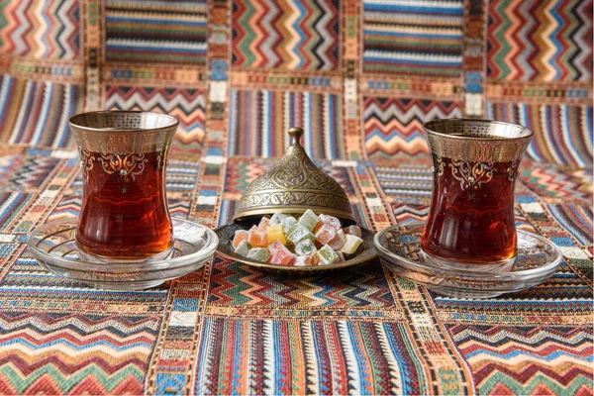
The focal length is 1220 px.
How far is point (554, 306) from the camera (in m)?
0.716
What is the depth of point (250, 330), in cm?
67.6
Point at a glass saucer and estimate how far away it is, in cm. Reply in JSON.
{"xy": [122, 271], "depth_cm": 68.4}
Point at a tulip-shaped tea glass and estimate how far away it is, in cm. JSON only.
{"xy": [472, 192], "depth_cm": 69.3}
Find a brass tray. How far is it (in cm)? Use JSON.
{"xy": [288, 268], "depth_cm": 71.1}
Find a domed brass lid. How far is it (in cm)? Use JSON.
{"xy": [294, 188], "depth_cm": 78.4}
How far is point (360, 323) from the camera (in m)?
0.689
